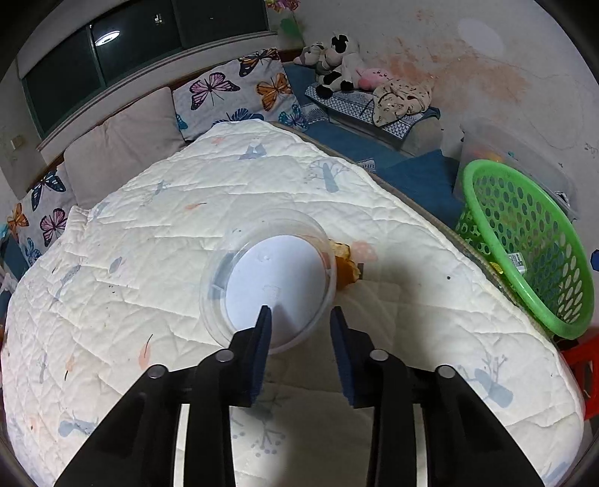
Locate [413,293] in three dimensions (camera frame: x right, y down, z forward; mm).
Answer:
(77, 26, 141)

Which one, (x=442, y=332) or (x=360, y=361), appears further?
(x=442, y=332)

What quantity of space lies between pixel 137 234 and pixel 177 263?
92mm

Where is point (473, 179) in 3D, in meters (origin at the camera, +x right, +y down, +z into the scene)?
(0.203, -0.088, 0.201)

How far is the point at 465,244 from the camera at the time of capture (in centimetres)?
17.2

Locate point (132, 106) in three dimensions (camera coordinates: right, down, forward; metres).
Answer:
(-0.675, -0.606, 0.603)

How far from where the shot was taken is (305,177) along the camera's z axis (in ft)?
0.77

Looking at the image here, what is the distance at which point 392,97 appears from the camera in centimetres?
68.7

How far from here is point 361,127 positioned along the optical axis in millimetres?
904

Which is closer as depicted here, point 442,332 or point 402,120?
point 442,332

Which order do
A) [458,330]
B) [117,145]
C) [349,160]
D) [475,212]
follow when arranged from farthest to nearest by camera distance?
[117,145]
[349,160]
[475,212]
[458,330]

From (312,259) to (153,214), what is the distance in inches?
8.62

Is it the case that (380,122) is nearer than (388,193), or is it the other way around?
(388,193)

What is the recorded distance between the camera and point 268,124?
35.4 cm

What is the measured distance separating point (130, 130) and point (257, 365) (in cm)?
101.8

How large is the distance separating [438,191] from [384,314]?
691 mm

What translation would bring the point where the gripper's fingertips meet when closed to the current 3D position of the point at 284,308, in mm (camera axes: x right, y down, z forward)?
(-8, -4, 1)

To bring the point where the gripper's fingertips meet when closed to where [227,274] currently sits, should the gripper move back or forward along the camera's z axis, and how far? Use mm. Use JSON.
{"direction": "forward", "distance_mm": 39}

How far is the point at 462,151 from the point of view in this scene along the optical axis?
19.45 inches

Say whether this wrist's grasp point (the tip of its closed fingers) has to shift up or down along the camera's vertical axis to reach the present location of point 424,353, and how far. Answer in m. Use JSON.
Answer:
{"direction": "down", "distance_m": 0.024}

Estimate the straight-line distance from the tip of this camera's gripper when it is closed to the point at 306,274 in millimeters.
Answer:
24

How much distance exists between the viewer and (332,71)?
2.877 ft

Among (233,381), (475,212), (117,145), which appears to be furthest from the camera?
(117,145)

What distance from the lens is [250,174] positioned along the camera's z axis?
254 millimetres

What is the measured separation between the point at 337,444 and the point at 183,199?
278 millimetres

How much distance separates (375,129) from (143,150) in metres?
0.96

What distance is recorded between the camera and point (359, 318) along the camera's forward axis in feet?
0.45
